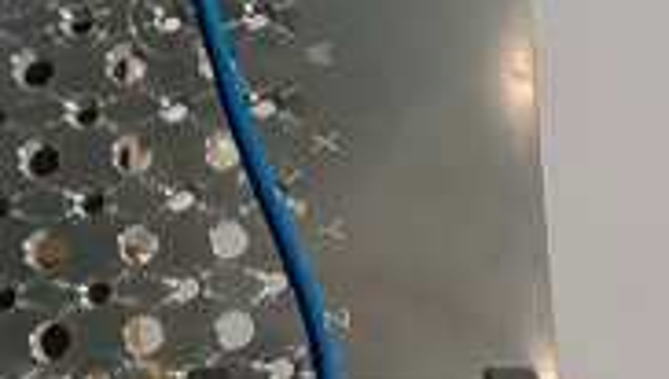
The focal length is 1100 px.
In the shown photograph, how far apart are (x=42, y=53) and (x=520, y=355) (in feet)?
0.415

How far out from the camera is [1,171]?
9.63 inches

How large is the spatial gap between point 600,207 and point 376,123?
57mm

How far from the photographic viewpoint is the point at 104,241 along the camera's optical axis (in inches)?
9.63

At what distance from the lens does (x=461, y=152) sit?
0.254m

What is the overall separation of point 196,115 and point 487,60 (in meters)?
0.068

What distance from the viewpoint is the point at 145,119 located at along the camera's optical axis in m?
0.249

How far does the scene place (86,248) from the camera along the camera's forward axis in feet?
0.800

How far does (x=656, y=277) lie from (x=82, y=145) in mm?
135

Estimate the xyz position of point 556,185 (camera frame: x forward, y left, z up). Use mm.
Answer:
(259, -52, 1)

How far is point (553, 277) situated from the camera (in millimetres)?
256

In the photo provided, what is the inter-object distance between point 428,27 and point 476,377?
0.265 ft

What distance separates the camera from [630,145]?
0.860 feet

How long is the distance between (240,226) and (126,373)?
0.135 feet

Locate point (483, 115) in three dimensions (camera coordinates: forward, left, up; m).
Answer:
(0.256, -0.034, 0.017)

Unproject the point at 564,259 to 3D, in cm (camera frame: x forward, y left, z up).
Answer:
(25.7, -5.4, -1.6)

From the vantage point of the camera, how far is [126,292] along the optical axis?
243 mm

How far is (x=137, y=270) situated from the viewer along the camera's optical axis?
244 mm
